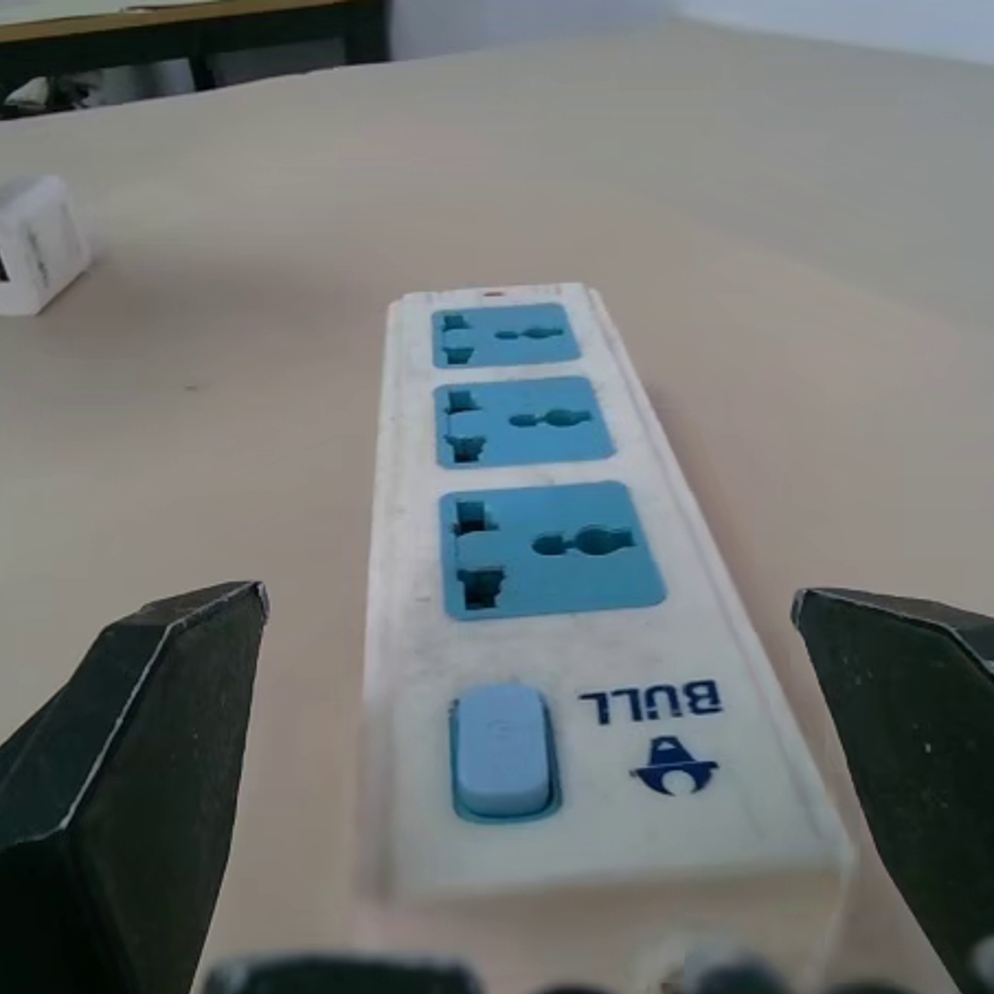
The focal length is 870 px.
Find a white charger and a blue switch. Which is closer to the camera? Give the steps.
White charger: at (25, 244), depth ~ 30.4 cm
Blue switch: at (501, 747), depth ~ 10.4 cm
Compare the depths: 10.4 < 30.4
Closer to the camera: blue switch
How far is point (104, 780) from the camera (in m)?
0.06
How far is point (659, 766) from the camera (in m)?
0.10
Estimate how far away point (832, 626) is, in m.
0.09
